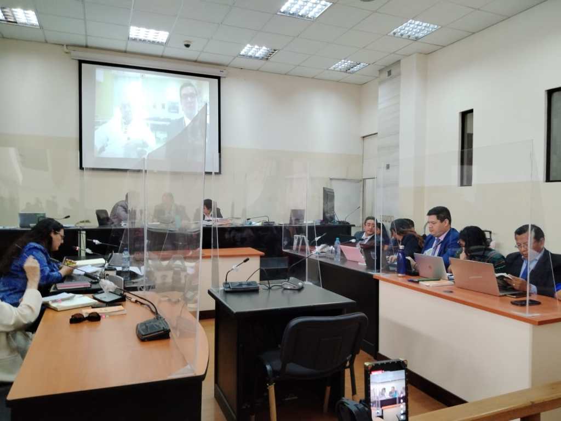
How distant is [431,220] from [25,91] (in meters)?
6.27

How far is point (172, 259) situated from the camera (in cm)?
178

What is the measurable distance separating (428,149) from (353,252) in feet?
10.6

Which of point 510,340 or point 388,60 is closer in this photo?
point 510,340

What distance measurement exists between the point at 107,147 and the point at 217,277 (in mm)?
3593

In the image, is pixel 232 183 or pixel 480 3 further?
pixel 232 183

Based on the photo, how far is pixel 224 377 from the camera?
2.48 meters

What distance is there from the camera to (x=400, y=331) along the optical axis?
117 inches

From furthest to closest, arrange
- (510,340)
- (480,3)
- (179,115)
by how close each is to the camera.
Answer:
(179,115)
(480,3)
(510,340)

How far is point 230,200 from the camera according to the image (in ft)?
23.4

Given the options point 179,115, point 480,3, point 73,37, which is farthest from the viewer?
point 179,115

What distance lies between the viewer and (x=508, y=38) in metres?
5.13

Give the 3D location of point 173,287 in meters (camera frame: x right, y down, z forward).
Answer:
(-0.49, 0.35, 1.77)

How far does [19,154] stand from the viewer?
16.8ft

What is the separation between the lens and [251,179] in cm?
657

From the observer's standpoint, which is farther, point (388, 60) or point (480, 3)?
point (388, 60)

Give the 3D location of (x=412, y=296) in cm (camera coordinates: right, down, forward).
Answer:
(99, 64, 287)

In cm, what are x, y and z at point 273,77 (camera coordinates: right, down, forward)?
(-15, -264, 761)

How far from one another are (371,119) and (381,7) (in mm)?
3135

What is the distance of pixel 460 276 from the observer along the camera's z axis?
271 centimetres

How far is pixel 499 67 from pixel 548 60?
0.69 m

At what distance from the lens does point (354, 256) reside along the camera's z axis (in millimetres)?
4152

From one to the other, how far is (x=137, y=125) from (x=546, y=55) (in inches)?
239
